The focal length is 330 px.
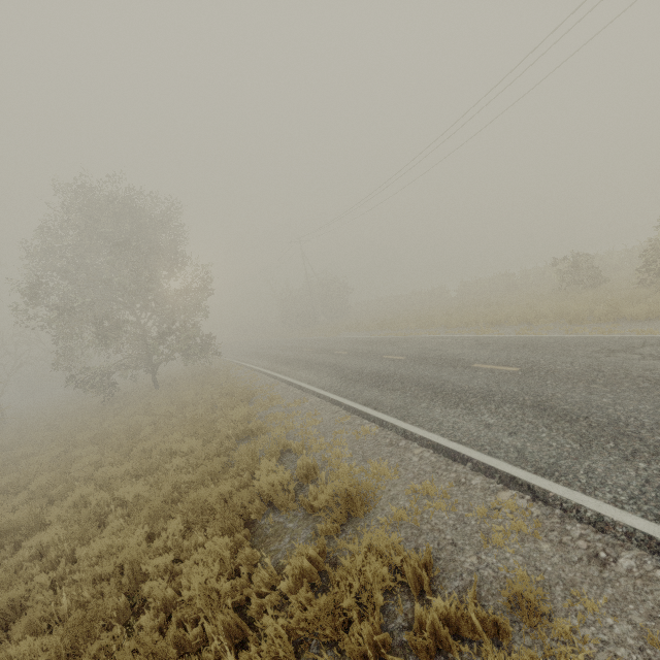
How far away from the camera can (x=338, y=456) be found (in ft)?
23.7

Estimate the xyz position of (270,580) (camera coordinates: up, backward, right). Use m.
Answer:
(-3.33, -4.39, -0.79)

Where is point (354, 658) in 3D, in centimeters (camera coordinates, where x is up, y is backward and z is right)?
(-298, -299, 22)

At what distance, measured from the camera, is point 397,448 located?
274 inches

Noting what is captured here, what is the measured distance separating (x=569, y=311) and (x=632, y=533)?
12.8 meters

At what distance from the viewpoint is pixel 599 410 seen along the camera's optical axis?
5.81 m

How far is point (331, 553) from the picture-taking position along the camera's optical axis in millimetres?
4562

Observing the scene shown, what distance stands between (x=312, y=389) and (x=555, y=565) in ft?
32.1

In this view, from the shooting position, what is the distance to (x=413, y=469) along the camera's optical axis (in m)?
6.05

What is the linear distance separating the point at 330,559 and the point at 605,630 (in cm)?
295

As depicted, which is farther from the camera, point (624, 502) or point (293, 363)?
point (293, 363)

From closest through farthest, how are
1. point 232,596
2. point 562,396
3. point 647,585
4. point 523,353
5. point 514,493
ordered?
point 647,585 < point 232,596 < point 514,493 < point 562,396 < point 523,353

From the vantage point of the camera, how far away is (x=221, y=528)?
5.61m

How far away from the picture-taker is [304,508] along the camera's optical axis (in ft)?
18.9

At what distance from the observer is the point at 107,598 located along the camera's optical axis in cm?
476

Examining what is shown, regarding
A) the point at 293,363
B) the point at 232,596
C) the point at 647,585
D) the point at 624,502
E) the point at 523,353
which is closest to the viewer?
the point at 647,585

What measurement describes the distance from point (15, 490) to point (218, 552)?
9639 millimetres

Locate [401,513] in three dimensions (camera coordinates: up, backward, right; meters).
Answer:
(-2.68, -4.82, 1.05)

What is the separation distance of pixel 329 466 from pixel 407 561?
3.40 metres

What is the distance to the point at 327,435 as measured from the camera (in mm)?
8562

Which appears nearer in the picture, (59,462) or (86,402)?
(59,462)

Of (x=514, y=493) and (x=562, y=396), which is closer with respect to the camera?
(x=514, y=493)
